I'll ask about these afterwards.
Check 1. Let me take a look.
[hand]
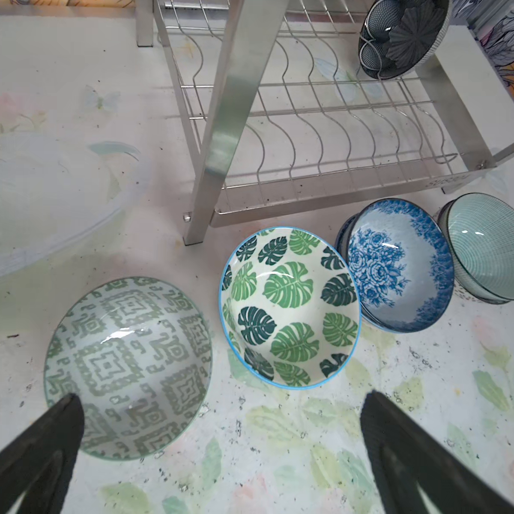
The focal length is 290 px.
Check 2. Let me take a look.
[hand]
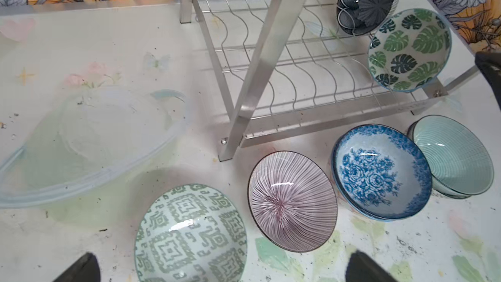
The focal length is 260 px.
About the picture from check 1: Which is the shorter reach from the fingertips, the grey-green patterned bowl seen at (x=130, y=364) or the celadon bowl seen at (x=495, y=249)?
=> grey-green patterned bowl
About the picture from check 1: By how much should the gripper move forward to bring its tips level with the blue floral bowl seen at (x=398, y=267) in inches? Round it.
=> 8
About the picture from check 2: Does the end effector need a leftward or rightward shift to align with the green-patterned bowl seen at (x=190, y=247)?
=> left
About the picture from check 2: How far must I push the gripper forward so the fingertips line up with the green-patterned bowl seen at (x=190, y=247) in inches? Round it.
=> 6
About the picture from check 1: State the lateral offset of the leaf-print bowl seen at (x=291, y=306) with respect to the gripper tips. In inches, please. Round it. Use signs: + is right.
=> 3
